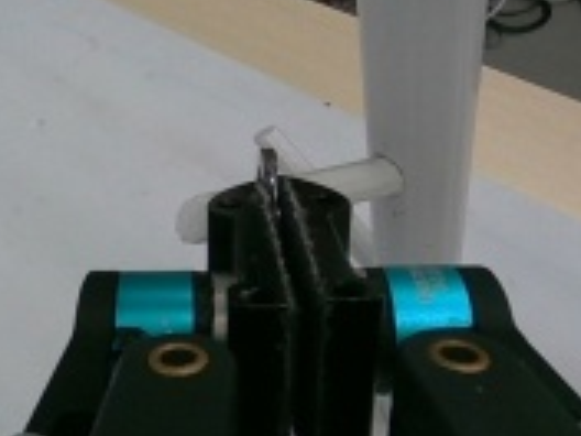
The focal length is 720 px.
depth of the spot at (127, 117)
Measure in inches. Roughly 14 in from the viewpoint.
Looking at this photo, what's the depth of the stand at pixel (414, 4) (inches)? If it isn't there, say not visible. About 4 in from the camera.
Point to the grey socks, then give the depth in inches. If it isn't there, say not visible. not visible
